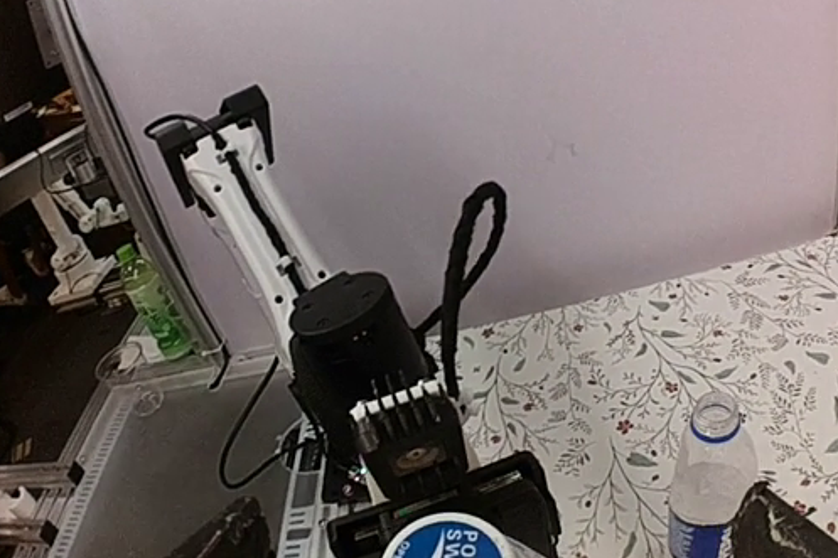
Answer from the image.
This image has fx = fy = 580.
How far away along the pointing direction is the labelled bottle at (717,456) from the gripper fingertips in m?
Around 0.156 m to go.
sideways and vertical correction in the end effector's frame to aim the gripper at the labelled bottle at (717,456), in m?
It's 0.131 m right and 0.159 m down in the gripper's frame.
